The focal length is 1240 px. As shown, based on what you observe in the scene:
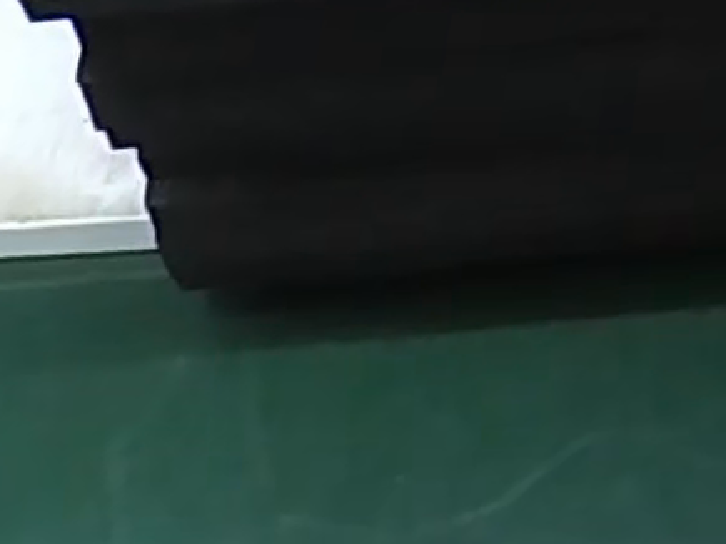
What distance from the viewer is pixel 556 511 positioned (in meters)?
0.420

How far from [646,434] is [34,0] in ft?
0.816

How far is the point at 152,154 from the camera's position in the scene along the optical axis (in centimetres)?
41.1

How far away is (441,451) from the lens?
0.440 meters

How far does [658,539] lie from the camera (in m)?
0.412

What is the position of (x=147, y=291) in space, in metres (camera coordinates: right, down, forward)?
(-0.084, 0.006, 0.491)

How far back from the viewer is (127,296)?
0.492 metres

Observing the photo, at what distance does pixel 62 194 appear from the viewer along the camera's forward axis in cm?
51.4

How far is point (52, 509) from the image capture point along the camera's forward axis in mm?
454

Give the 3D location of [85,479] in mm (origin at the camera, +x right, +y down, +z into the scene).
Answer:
(-98, 72, 459)

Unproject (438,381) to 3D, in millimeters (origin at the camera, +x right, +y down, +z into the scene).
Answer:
(27, 38, 453)

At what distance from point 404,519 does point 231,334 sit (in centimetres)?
10.1

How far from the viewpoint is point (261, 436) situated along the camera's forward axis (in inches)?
17.97

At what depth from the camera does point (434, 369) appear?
456 millimetres

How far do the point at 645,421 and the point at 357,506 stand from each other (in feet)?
0.336

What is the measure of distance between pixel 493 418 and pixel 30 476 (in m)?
0.167
